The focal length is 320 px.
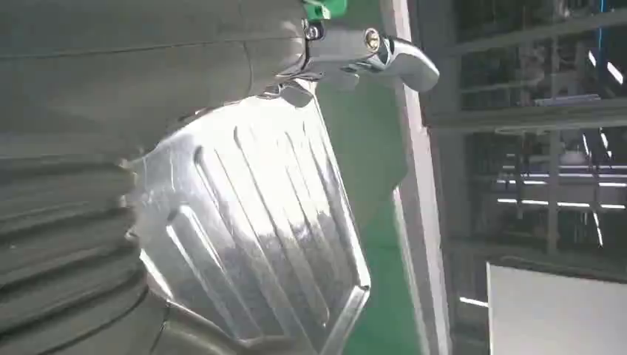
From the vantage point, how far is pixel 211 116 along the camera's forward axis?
0.257 meters

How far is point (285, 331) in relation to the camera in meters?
0.363

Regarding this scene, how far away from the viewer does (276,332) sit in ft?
1.144

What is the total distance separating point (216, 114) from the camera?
0.850ft

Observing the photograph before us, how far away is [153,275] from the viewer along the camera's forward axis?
22.3 cm
